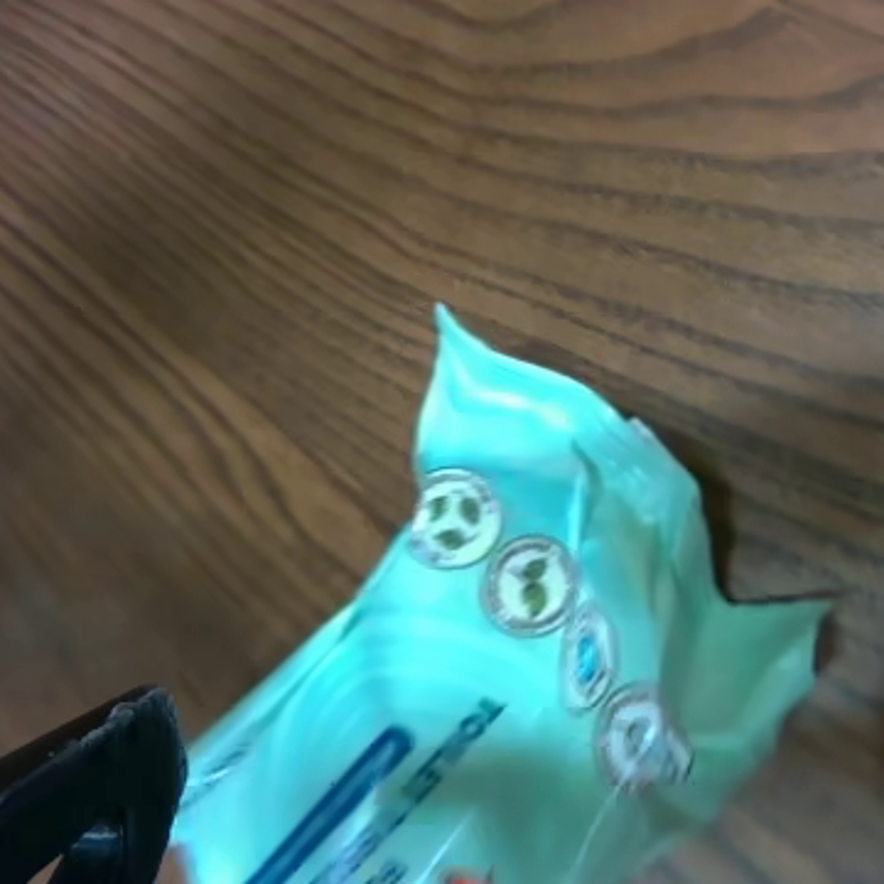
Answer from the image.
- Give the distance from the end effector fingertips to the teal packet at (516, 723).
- 14 millimetres
